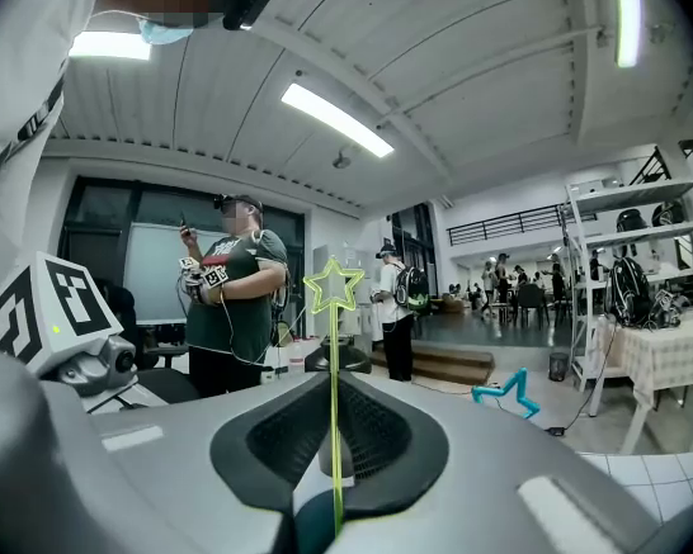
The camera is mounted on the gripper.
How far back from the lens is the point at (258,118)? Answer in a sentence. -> The camera is separated from the point at (258,118) by 150.6 centimetres.
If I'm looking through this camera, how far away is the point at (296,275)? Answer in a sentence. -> The camera is separated from the point at (296,275) by 308.9 centimetres.
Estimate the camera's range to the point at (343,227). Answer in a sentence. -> The point at (343,227) is at a depth of 345.5 centimetres.
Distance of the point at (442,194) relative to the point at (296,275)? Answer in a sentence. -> The Euclidean distance from the point at (296,275) to the point at (442,194) measures 268.2 centimetres.
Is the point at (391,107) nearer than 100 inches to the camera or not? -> yes
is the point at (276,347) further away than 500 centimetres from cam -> no
